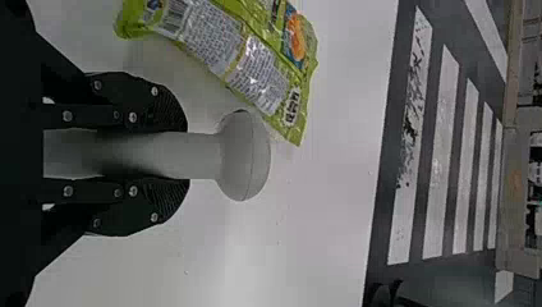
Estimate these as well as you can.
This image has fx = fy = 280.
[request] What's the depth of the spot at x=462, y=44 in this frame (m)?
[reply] 3.339 metres.
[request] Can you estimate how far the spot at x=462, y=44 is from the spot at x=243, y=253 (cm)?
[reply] 404.2 centimetres.
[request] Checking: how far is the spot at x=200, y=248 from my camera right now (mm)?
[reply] 309 millimetres.
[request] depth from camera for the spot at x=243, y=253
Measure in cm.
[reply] 34.8 centimetres.
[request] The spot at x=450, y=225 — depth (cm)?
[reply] 320.1 centimetres.
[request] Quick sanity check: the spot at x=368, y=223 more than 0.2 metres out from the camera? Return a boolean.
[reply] True
